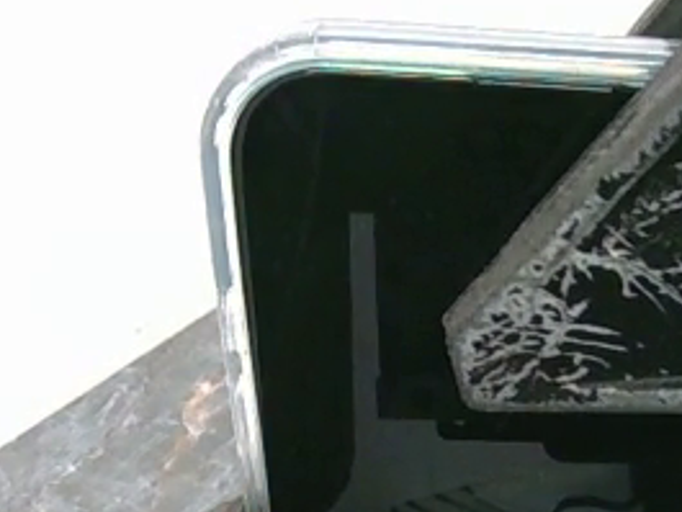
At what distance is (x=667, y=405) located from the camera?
0.108m

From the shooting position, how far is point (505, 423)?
127 millimetres

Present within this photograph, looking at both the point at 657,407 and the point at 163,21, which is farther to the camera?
the point at 163,21

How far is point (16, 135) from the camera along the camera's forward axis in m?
0.500

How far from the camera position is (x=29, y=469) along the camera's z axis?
50.3 centimetres

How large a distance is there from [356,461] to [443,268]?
0.101 feet

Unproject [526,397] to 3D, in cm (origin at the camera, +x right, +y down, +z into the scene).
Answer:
(2.1, 1.6, 11.5)

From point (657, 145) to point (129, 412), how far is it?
1.484 feet

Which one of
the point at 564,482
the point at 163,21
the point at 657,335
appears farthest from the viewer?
the point at 163,21

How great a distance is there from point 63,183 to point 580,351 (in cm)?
44.4

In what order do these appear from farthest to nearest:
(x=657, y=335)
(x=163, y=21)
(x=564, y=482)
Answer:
(x=163, y=21) → (x=564, y=482) → (x=657, y=335)

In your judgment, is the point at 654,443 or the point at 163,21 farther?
the point at 163,21

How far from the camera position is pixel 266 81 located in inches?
4.43

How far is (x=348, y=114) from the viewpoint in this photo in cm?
11.2

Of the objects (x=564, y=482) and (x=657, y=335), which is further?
(x=564, y=482)

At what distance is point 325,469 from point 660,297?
2.05 inches

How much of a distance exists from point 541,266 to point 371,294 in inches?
0.92

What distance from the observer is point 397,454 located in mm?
131

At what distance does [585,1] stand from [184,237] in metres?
0.337

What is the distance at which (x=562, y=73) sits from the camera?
0.348 feet

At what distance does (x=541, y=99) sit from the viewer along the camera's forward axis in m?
0.107

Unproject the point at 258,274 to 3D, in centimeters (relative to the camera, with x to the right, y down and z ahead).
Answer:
(-0.9, 0.2, 12.2)

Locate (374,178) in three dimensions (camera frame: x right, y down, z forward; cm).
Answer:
(0.4, -0.8, 11.5)
